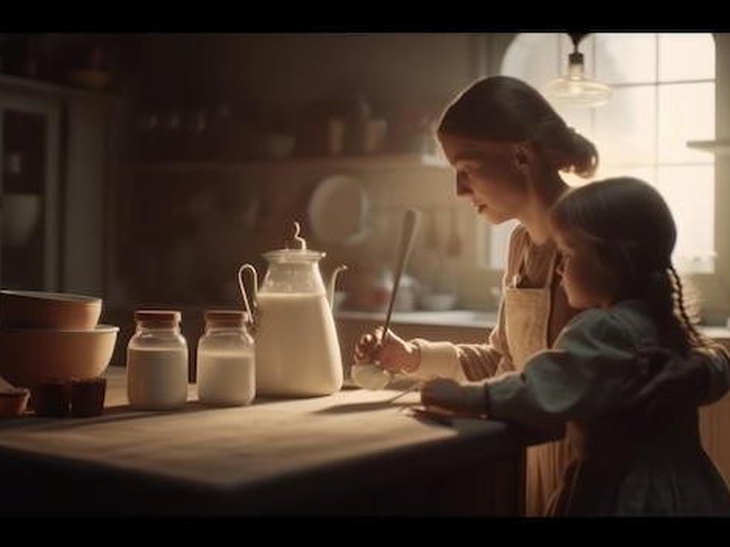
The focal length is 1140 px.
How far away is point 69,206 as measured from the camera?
4826mm

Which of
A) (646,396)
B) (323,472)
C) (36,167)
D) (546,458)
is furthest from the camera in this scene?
(36,167)

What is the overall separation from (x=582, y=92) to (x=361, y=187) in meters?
1.33

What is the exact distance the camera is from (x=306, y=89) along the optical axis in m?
4.83

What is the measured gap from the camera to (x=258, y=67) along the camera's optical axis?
5.01 metres

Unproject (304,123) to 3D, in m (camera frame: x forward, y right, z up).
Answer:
(4.65, -0.24, 0.61)

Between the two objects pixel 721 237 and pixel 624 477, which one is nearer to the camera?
pixel 624 477

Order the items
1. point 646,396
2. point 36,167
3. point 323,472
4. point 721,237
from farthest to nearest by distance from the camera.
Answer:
point 36,167, point 721,237, point 646,396, point 323,472

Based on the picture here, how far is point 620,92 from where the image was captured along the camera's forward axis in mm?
4119

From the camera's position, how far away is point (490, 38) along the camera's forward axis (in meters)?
4.31

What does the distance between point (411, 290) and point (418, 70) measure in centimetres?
89

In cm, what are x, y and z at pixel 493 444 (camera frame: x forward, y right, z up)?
(138, 16, -21)

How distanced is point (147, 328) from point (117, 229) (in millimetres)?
3661

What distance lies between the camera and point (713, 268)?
3823 millimetres

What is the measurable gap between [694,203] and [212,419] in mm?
2884

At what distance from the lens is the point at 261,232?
496cm

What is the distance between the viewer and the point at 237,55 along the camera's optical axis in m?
5.11

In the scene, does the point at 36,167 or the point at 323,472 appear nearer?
the point at 323,472

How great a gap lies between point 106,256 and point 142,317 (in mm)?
3600

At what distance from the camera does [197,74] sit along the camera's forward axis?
5242mm

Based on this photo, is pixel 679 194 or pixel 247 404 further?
pixel 679 194

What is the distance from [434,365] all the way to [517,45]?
8.86 ft

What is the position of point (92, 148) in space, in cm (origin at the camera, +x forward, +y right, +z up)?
(491, -116, 53)
